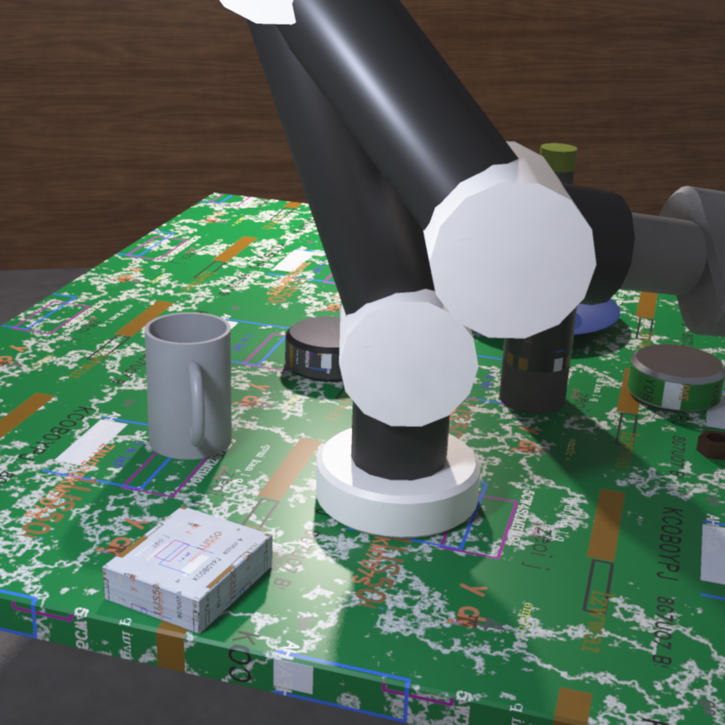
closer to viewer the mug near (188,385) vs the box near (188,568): the box
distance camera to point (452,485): 0.823 m
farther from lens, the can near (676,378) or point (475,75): point (475,75)
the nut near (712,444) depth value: 0.945 m
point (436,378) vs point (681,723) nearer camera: point (681,723)
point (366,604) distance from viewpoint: 0.747 m
